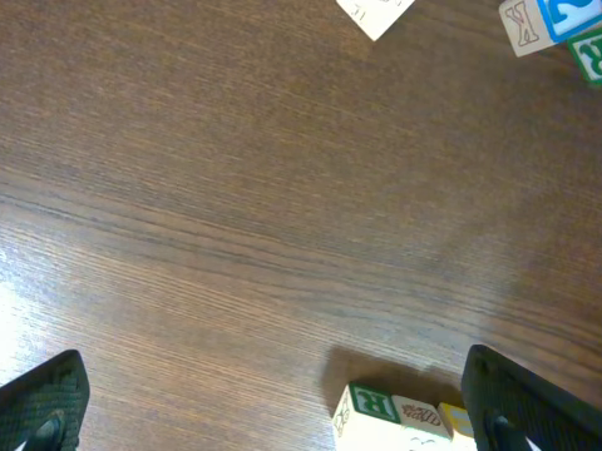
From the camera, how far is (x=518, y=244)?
24.8 centimetres

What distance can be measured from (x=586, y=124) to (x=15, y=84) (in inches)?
12.67

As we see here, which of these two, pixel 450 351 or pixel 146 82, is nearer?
pixel 146 82

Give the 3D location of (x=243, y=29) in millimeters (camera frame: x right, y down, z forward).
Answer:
(-31, -106, 219)

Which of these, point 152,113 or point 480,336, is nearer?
point 152,113

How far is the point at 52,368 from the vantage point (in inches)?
3.07

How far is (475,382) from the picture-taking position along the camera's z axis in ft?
0.297

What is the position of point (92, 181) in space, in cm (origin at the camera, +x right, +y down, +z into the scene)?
(-12.3, -2.6, 23.2)

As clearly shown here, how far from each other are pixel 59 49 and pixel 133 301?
5.96 inches

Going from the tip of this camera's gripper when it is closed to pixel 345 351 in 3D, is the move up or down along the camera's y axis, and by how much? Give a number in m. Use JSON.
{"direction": "down", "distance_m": 0.046}

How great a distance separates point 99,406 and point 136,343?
0.178 ft

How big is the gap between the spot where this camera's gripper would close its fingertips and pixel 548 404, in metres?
0.054

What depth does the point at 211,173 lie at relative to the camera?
23.4cm

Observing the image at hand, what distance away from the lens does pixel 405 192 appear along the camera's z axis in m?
0.240

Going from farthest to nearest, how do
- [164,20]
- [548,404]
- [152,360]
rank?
1. [152,360]
2. [164,20]
3. [548,404]

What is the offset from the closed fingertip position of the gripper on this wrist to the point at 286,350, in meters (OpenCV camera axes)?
(-0.003, 0.045, 0.163)

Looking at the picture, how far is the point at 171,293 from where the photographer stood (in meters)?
0.248

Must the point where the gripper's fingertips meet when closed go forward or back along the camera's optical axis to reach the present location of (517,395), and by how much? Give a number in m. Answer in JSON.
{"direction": "back", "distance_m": 0.019}

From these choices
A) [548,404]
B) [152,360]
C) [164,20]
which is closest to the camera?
[548,404]

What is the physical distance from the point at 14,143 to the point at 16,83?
34 millimetres

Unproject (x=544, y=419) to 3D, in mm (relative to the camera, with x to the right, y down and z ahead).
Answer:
(40, 32, 69)

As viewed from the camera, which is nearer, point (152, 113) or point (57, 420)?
point (57, 420)

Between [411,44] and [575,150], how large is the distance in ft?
0.366

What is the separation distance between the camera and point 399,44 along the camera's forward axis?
223 mm

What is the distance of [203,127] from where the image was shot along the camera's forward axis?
22.8 cm

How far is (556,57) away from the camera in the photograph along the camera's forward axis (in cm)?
22.7

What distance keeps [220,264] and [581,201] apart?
8.48 inches
